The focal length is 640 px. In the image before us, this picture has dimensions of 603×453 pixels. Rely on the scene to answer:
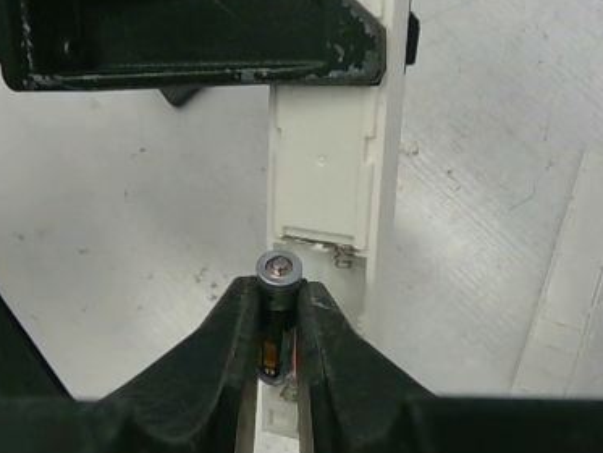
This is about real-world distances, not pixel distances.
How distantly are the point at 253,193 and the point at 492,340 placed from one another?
0.556ft

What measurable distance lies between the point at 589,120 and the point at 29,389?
1.280 feet

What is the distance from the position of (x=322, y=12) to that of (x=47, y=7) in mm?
63

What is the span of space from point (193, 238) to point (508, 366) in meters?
0.206

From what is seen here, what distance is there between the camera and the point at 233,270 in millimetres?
403

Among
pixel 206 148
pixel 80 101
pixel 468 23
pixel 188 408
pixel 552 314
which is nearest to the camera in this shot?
pixel 188 408

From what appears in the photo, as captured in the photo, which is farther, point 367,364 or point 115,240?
point 115,240

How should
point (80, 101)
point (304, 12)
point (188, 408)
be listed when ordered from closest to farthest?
point (188, 408), point (304, 12), point (80, 101)

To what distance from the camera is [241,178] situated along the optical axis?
0.412 meters

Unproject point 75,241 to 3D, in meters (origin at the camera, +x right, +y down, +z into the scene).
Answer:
(-0.155, 0.010, 0.432)

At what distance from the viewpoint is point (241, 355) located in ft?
0.323

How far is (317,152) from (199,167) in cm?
27.9

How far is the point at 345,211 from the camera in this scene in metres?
0.153

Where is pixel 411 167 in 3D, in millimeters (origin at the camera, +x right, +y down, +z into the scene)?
(67, -36, 388)

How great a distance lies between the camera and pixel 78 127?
1.467 ft

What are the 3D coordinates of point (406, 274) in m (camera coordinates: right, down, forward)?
(0.062, 0.028, 0.378)

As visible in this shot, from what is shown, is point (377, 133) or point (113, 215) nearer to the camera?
point (377, 133)

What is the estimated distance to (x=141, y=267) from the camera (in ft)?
1.369

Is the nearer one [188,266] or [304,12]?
[304,12]

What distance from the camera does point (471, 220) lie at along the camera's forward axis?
1.229 ft

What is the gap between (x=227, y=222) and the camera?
409 mm

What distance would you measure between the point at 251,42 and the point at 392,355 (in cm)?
26.7

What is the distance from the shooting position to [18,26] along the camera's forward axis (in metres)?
0.140
